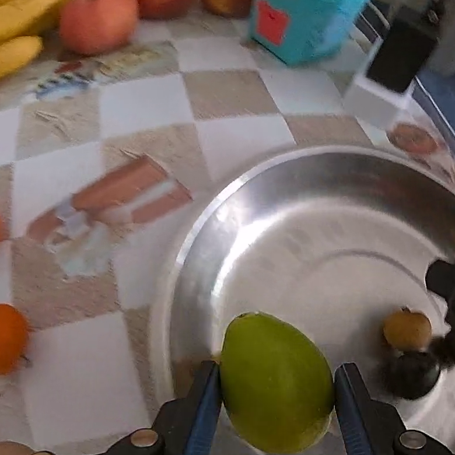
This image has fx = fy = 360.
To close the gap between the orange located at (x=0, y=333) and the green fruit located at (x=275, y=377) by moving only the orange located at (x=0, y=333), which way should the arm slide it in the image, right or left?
right
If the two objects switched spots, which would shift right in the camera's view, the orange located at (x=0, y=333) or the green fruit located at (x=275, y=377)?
the orange
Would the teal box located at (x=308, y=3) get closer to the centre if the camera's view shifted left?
no
